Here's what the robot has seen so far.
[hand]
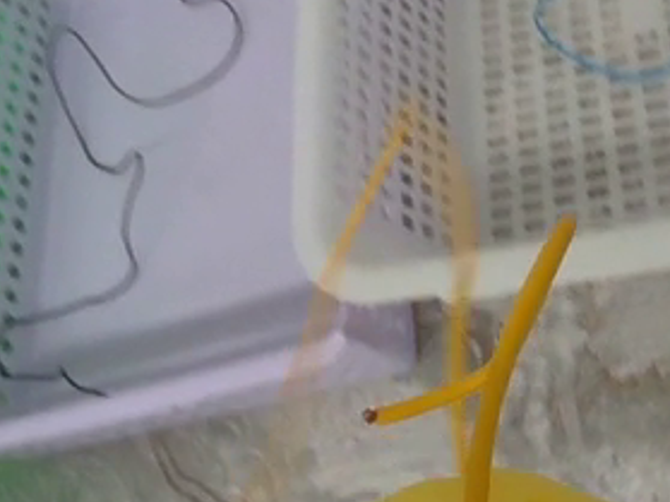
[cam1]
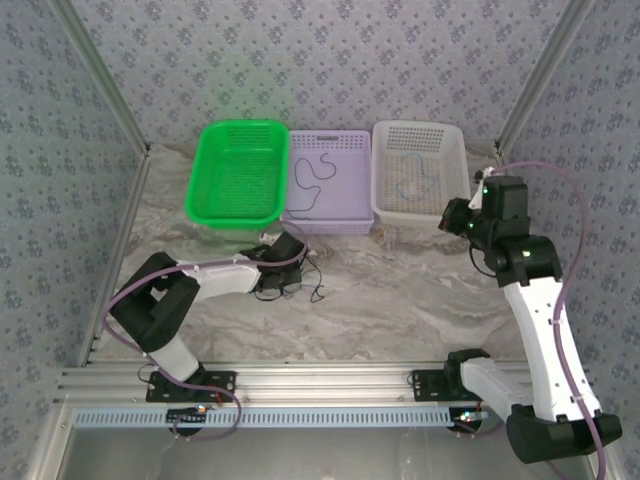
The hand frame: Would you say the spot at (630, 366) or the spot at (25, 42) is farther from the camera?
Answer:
The spot at (25, 42)
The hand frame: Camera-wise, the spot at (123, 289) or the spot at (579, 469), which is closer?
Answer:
The spot at (579, 469)
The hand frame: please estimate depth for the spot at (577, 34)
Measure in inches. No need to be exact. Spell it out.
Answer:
Eighteen inches
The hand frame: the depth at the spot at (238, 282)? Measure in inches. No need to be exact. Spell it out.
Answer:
Twenty inches
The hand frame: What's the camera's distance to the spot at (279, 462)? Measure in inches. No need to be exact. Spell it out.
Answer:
Eighteen inches
